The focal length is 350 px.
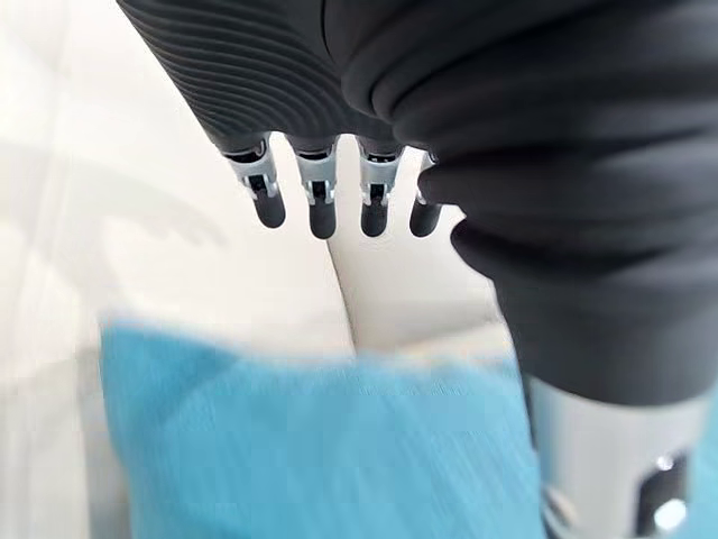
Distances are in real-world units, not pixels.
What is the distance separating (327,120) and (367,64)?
0.035 meters

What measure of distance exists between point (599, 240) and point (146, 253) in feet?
0.979

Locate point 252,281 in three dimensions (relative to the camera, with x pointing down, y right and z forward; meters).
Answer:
(-0.009, -0.117, 0.361)

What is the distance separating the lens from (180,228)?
305mm

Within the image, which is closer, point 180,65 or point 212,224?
point 180,65

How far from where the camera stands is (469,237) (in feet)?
0.226

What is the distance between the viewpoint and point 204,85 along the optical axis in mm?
85

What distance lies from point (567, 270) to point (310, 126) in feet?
0.242

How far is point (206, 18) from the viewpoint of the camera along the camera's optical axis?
67 millimetres

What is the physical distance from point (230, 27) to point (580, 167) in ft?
0.225

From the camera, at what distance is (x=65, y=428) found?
18.8 cm

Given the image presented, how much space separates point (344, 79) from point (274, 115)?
3.3cm

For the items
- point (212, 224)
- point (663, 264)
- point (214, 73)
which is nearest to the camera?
point (663, 264)

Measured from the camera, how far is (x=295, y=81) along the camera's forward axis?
0.080m

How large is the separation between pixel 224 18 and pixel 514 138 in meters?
0.058

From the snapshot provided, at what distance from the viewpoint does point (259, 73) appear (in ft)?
0.258

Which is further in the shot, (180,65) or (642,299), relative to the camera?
(180,65)

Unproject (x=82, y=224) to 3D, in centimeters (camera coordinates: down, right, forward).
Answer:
(-4.4, -18.9, 23.4)

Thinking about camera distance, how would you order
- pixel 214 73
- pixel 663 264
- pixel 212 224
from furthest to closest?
1. pixel 212 224
2. pixel 214 73
3. pixel 663 264

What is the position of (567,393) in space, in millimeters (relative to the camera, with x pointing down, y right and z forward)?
(19, 36, 64)

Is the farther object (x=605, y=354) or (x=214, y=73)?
(x=214, y=73)

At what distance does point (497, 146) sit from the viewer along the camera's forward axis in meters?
0.055

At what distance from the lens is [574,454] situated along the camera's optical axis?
6.6 cm
